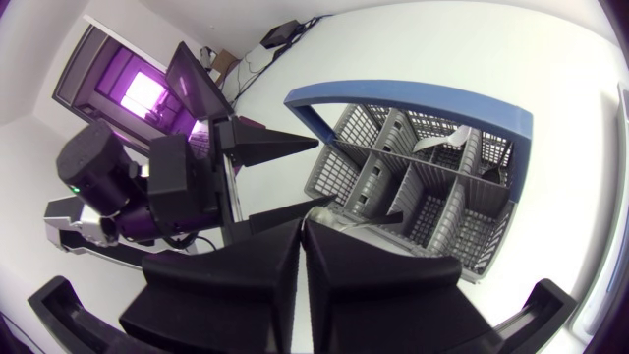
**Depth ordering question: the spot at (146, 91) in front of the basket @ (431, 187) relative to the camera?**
No.

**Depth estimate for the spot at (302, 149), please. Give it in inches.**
8.4 inches.

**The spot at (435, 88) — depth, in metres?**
0.102 metres.

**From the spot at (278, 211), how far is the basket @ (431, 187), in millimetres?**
175 millimetres.

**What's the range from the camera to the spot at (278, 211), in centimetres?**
16.5 centimetres.

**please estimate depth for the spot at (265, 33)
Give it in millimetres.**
1230 millimetres.

